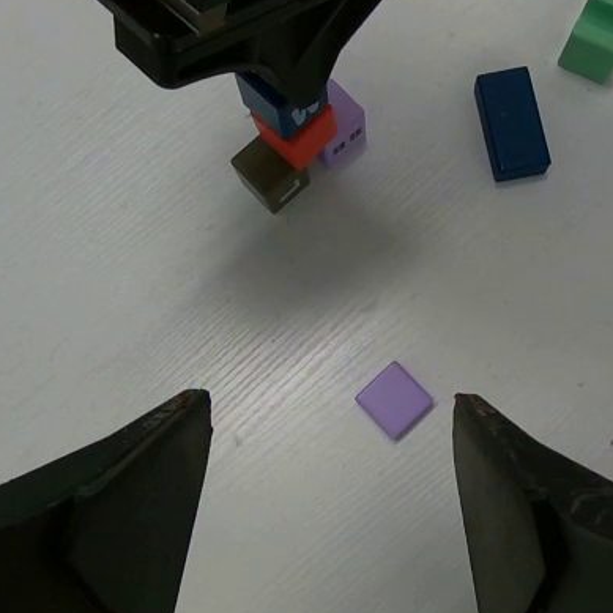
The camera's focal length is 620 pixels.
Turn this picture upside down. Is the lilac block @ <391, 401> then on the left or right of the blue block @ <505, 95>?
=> right
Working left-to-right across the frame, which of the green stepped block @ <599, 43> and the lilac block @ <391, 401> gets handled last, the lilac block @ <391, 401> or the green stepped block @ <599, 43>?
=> the green stepped block
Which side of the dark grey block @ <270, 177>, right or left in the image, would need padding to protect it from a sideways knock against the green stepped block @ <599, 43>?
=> right
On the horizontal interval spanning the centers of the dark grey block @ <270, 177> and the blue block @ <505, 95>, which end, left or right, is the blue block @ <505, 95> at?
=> right
